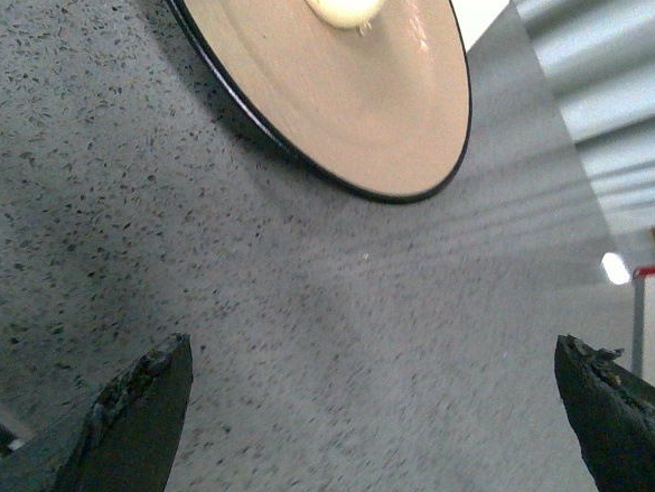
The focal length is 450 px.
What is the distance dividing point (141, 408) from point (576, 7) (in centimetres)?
68.8

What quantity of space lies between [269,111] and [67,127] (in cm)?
7.1

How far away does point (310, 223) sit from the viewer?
23.1 cm

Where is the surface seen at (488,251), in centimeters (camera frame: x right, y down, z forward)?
(13.5, 0.5, 37.3)

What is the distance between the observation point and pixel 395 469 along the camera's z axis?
0.24 m

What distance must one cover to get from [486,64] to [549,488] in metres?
0.40

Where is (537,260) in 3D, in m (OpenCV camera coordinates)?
(0.211, 0.015, 0.444)

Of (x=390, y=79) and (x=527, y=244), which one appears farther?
(x=527, y=244)

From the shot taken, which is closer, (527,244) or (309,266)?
(309,266)

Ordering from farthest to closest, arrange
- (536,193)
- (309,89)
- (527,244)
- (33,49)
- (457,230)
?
1. (536,193)
2. (527,244)
3. (457,230)
4. (309,89)
5. (33,49)

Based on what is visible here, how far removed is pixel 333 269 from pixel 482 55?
1.115 feet

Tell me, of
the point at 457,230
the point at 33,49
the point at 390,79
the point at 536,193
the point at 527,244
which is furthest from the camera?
the point at 536,193

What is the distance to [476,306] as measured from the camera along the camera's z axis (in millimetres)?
338

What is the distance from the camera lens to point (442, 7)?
0.959 feet

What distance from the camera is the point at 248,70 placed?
0.535 ft

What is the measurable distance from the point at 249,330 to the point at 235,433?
1.64 inches

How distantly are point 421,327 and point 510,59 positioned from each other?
15.23 inches

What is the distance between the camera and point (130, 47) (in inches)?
7.09

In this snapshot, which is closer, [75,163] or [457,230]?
[75,163]

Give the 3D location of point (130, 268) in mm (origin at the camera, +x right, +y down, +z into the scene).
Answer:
(-72, 8, 162)

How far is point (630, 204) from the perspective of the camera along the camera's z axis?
65.5cm

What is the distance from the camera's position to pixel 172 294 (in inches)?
6.76

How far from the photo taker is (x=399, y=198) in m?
0.21
